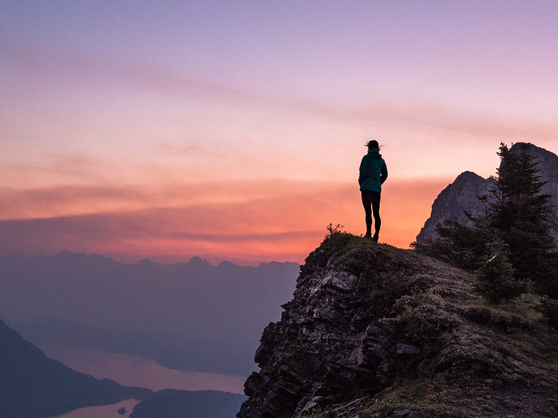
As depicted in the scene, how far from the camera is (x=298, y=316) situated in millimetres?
24864

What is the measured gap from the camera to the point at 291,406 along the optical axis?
2104 centimetres

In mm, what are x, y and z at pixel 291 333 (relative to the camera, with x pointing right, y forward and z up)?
(697, 24087, -5420)

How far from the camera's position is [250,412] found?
24102 mm

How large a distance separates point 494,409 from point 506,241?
47.3ft

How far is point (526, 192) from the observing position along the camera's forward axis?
27385 mm

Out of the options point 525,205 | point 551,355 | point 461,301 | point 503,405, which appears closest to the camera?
point 503,405

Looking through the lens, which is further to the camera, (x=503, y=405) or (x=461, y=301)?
(x=461, y=301)

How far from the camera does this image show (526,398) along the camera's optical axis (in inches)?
532

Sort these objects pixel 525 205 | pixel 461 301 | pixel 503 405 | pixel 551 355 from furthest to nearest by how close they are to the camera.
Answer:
pixel 525 205 > pixel 461 301 > pixel 551 355 > pixel 503 405

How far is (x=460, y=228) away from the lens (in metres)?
28.7

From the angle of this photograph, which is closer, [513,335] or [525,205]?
[513,335]

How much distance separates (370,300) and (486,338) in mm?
6124

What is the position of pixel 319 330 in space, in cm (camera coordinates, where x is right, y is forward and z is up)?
(170, 2233, -495)

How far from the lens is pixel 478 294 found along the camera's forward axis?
2060 cm

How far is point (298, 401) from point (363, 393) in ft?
13.4

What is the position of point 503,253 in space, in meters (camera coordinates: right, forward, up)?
(9.11, 21.78, -1.88)

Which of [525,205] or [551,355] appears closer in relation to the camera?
[551,355]

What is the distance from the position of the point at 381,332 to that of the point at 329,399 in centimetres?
281

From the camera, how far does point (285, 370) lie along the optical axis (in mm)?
21815

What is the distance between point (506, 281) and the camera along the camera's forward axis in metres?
20.0

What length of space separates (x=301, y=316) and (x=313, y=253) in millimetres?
4800

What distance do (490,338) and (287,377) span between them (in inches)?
331
